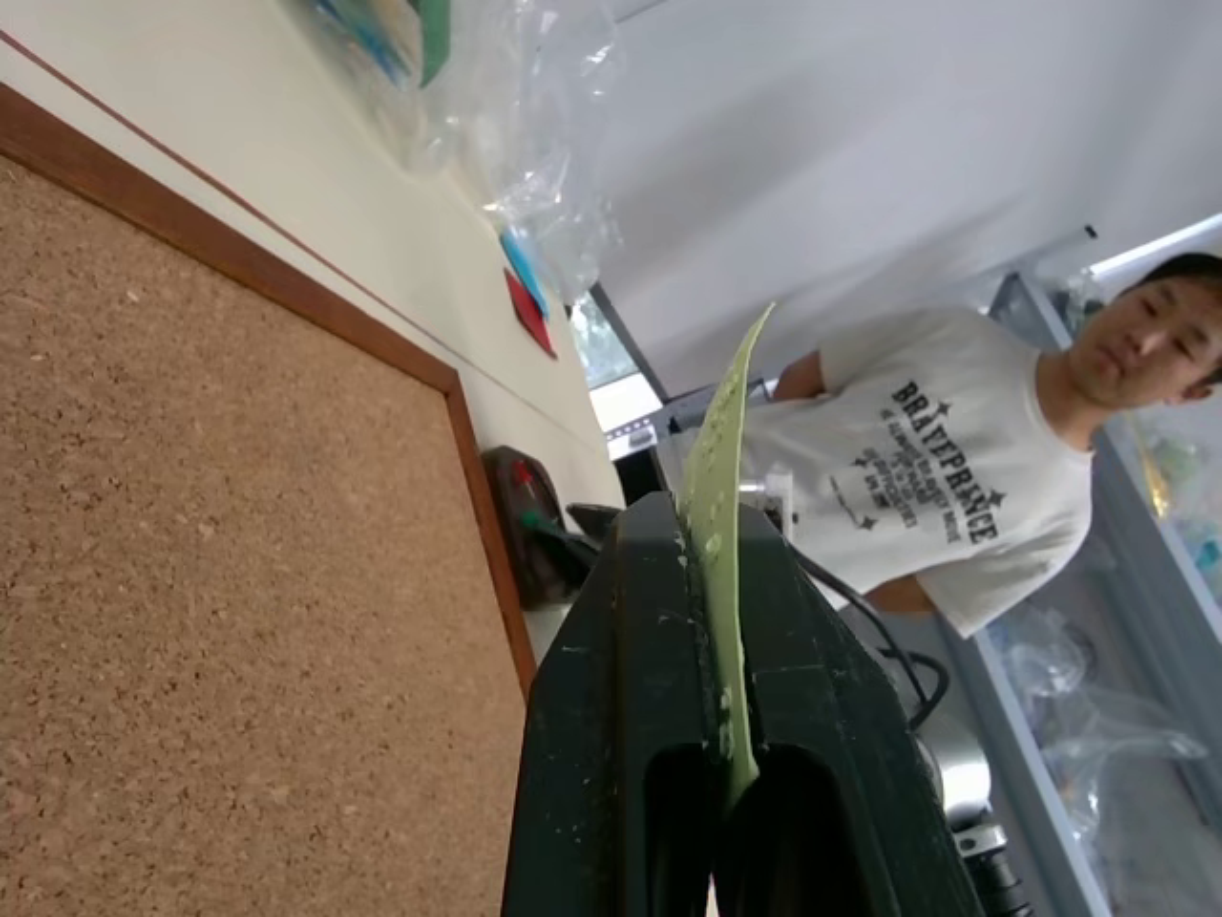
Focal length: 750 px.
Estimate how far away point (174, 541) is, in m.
0.163
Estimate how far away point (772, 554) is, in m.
0.075
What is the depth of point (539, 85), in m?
0.480
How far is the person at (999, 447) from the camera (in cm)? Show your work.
Physical size ~ 39.7 cm
Edges: (971, 309), (1029, 594)
Apparent size = sqrt((1029 - 971)**2 + (594 - 309)**2) = 291 px
Distance = focal length * physical size / apparent size = 750 * 39.7 / 291 = 102.3 cm
